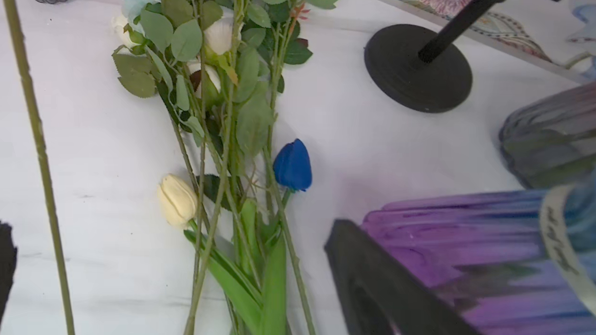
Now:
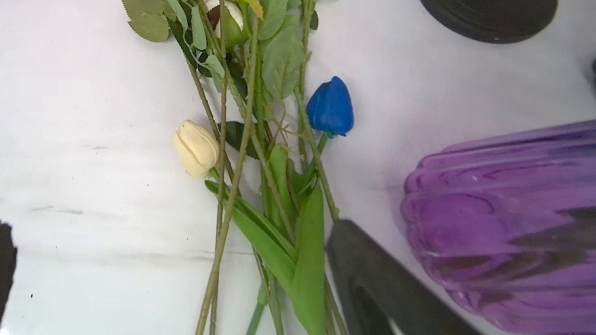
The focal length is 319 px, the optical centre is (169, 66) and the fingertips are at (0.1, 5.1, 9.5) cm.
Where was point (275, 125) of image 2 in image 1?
[246, 180]
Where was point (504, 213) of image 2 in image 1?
[433, 265]
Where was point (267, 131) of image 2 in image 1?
[239, 185]
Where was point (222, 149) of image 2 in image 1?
[200, 202]
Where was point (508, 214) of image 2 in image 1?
[436, 265]
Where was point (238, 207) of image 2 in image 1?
[213, 255]
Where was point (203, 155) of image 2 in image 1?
[183, 206]
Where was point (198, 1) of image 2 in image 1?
[182, 66]
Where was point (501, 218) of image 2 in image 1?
[429, 269]
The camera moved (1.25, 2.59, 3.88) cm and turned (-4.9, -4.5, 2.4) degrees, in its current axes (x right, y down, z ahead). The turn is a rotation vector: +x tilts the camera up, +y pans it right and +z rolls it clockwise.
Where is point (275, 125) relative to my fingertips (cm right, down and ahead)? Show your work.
In image 1: (246, 180)
Lens distortion: small, but non-square pixels can throw off triangulation
Estimated depth: about 27.6 cm
Right of the camera: about 9.2 cm
Down from the camera: about 4.8 cm
From the fingertips = (right, down, depth) - fingertips = (9.2, 4.8, 27.6) - (0.1, 5.1, 9.5) = (9.1, -0.3, 18.1) cm
Is that point where the fingertips would close? no
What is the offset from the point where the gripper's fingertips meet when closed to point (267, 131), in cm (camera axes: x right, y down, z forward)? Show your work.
In image 1: (239, 185)
Lens distortion: small, but non-square pixels can throw off triangulation
Estimated depth: about 26.7 cm
Right of the camera: about 8.2 cm
Down from the camera: about 5.1 cm
From the fingertips = (right, down, depth) - fingertips = (8.2, 5.1, 26.7) - (0.1, 5.1, 9.5) = (8.1, 0.0, 17.2) cm
Is that point where the fingertips would close? no
